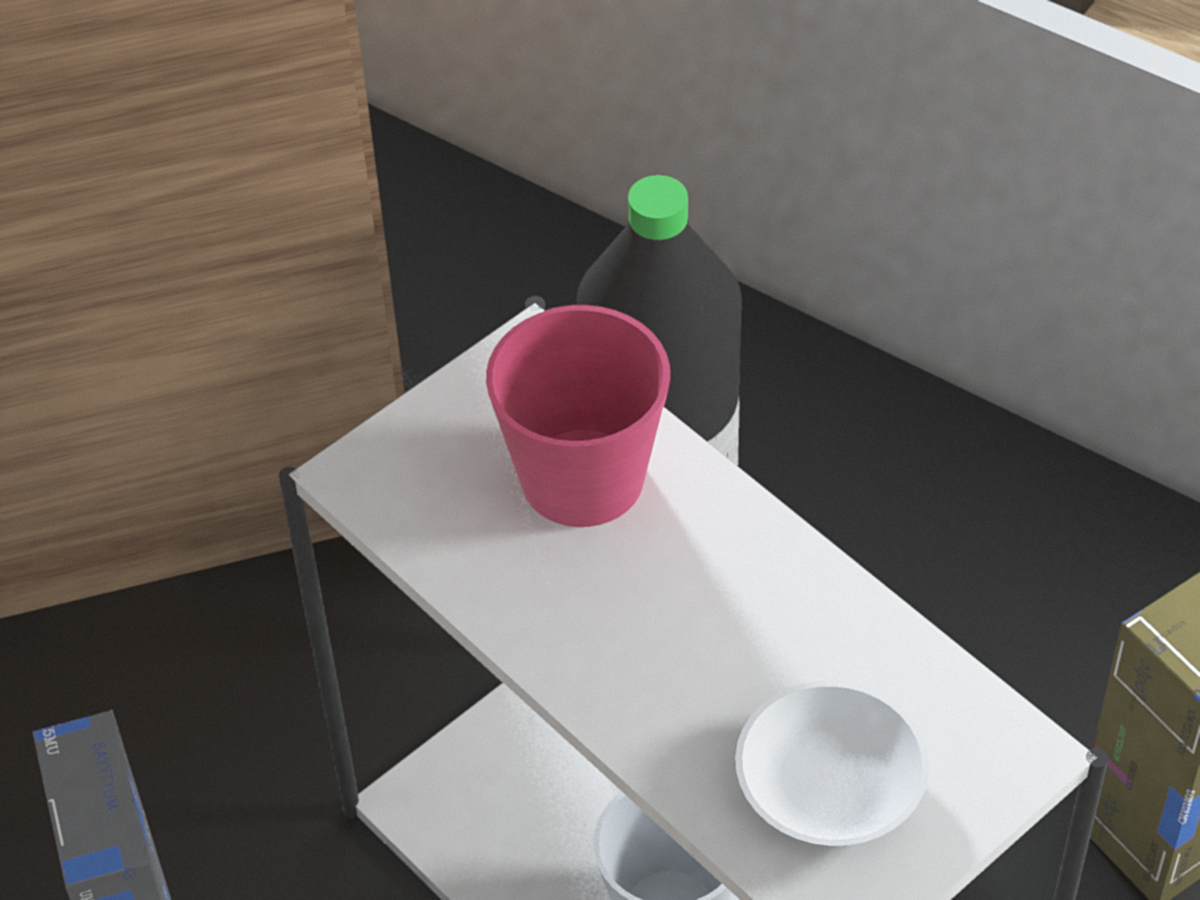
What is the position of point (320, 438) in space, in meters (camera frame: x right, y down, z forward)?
(-0.162, -0.007, 1.526)

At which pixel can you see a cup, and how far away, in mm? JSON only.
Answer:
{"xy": [579, 399], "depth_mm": 1236}

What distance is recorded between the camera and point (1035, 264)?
5.095 ft

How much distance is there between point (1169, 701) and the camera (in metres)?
1.309

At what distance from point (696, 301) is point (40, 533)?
1.385ft

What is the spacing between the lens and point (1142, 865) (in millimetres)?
1420

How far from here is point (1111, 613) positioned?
1552 millimetres

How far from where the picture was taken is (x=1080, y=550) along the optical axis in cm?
158.1

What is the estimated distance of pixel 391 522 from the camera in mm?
1222

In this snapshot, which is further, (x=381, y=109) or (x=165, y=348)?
(x=381, y=109)

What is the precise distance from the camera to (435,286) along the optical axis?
5.665ft

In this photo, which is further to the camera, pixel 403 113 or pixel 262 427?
pixel 403 113

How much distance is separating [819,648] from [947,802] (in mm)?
95

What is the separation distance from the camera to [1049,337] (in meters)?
1.590

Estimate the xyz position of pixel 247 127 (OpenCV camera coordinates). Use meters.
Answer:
(-0.178, -0.163, 1.326)

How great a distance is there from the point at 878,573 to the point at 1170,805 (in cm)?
27.2

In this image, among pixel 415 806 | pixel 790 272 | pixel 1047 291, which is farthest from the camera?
pixel 790 272

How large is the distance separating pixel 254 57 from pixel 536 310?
18.6cm
